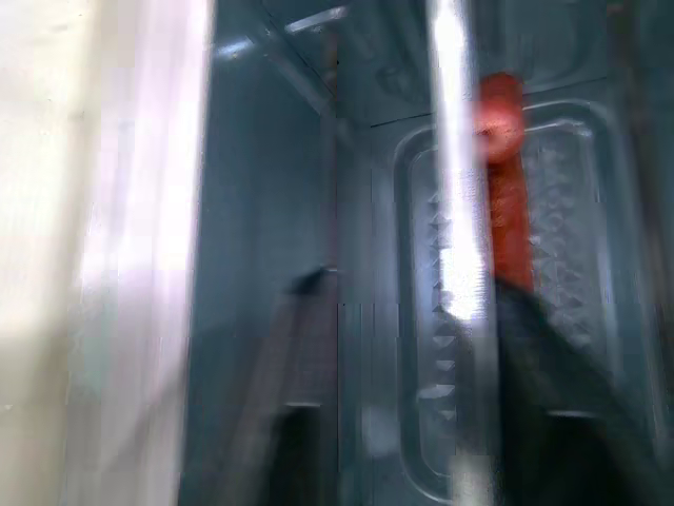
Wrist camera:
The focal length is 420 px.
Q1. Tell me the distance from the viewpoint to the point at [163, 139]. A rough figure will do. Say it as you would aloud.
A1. Eleven centimetres

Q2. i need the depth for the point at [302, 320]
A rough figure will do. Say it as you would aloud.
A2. Seven centimetres

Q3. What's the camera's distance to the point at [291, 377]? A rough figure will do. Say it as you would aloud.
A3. Six centimetres

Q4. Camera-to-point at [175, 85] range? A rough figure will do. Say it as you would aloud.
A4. Eleven centimetres

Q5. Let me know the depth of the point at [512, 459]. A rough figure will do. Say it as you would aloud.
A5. Six centimetres

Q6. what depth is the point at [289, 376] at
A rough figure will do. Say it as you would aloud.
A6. Six centimetres

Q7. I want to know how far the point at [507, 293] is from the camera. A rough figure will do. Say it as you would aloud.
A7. Seven centimetres

